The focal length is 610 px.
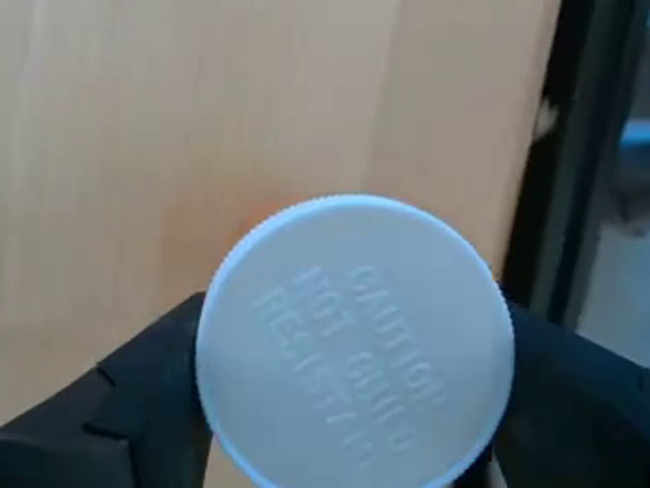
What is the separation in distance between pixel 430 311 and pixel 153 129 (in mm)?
85

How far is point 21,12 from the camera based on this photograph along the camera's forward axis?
4.97 inches

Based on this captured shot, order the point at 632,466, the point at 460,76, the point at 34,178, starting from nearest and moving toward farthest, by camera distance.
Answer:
the point at 632,466 < the point at 34,178 < the point at 460,76

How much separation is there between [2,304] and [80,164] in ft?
0.120

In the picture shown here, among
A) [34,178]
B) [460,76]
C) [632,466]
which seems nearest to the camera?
[632,466]

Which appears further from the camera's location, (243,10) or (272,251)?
(243,10)

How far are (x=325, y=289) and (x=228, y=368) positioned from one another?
0.056 feet

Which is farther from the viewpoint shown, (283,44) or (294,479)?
(283,44)

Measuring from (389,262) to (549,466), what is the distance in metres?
0.033

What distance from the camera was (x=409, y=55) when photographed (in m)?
0.158

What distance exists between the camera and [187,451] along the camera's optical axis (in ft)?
0.295

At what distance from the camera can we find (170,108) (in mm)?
141

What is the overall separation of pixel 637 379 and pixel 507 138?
0.108 m

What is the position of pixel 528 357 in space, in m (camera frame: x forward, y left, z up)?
(0.086, -0.028, -0.015)

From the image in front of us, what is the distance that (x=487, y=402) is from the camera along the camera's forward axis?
87 mm

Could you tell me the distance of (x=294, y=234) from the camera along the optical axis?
83mm

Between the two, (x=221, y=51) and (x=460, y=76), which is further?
(x=460, y=76)

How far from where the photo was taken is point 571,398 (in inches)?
2.99

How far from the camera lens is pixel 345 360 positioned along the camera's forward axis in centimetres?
8.5

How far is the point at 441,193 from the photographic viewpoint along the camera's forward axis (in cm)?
16.8

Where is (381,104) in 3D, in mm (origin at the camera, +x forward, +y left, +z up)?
(158, -14, 36)

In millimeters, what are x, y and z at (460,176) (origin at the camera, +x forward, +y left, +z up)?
(170, -37, 19)

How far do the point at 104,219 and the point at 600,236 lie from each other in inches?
5.50
